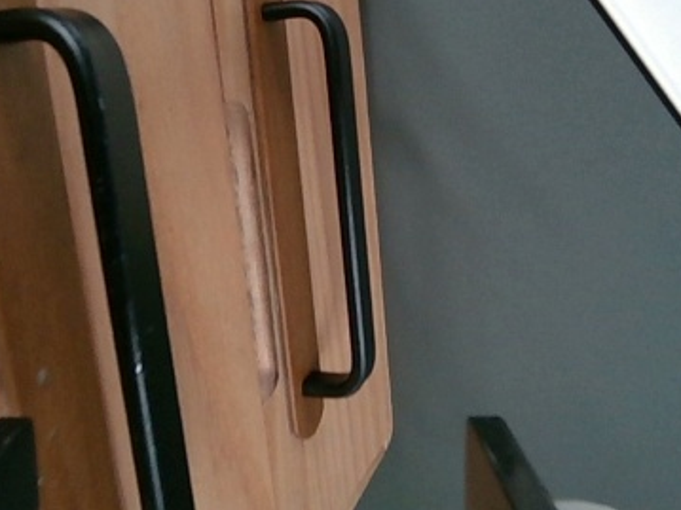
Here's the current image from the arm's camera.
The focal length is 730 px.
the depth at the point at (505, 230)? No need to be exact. Around 410 mm
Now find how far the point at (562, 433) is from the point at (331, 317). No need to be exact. Around 171 mm
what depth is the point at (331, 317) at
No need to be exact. Around 347 mm
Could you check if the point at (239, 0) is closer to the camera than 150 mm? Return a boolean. False
